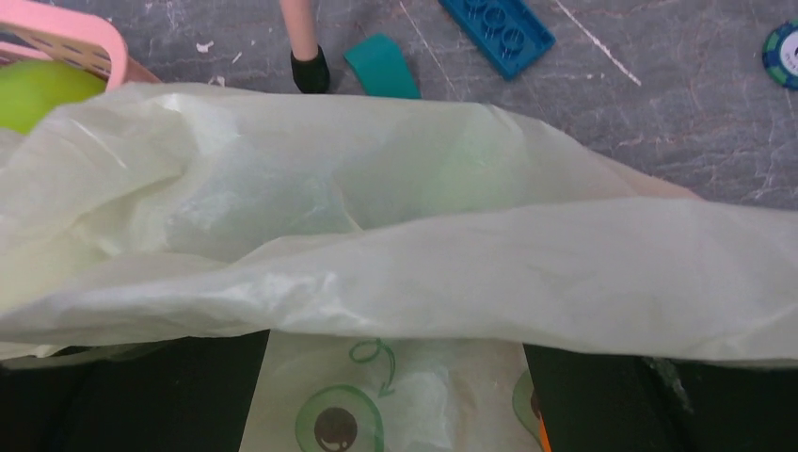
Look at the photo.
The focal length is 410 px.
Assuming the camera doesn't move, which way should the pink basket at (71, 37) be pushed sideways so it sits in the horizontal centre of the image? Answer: right
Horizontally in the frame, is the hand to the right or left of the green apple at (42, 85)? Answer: right
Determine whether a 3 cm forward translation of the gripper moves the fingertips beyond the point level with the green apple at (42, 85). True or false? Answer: false
